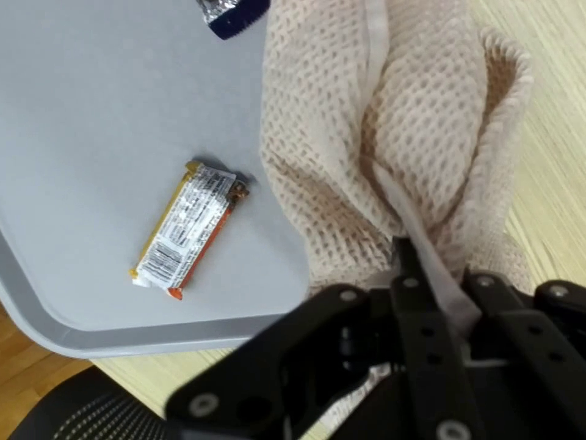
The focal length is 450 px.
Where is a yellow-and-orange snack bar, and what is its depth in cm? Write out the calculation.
Location: (186, 230)
Opposite edges: (162, 217), (211, 243)
Size in the image = sqrt((211 - 162)^2 + (243 - 217)^2) = 55 px
Actual size: about 4.1 cm
Distance = focal length * actual size / size in the image = 450 * 4.1 / 55 = 33.5 cm
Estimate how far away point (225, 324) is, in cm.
39.7
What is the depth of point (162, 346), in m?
0.40
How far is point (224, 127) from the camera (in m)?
0.32
